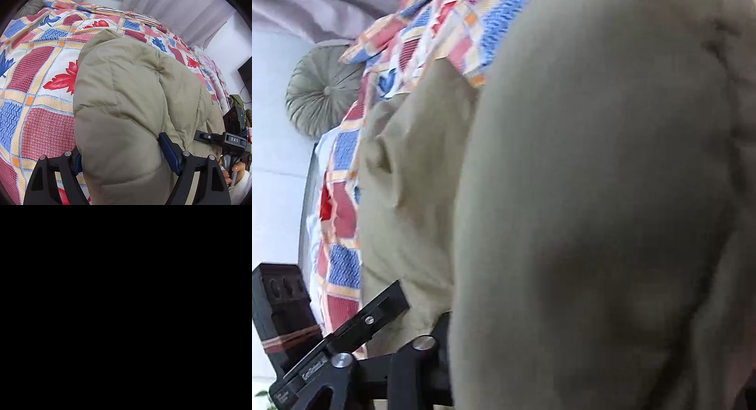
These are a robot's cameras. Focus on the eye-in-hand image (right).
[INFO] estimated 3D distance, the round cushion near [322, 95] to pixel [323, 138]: 6 inches.
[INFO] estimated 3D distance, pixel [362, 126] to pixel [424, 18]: 11 inches.
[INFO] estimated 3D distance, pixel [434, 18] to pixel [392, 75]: 7 inches.
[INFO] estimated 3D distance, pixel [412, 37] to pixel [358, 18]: 21 inches.
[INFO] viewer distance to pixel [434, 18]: 18 inches.
